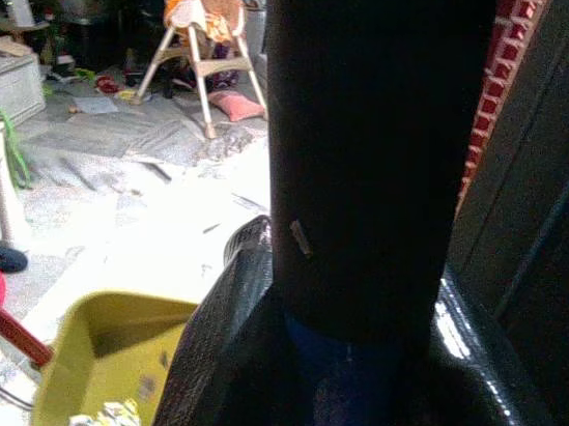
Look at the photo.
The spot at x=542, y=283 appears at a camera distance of 0.552 meters.
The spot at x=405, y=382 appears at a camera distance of 0.063 meters.
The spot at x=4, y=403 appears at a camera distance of 0.920 meters.
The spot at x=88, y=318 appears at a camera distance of 0.667 meters.
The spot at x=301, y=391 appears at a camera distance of 0.067 meters.
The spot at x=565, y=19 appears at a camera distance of 0.390 meters.
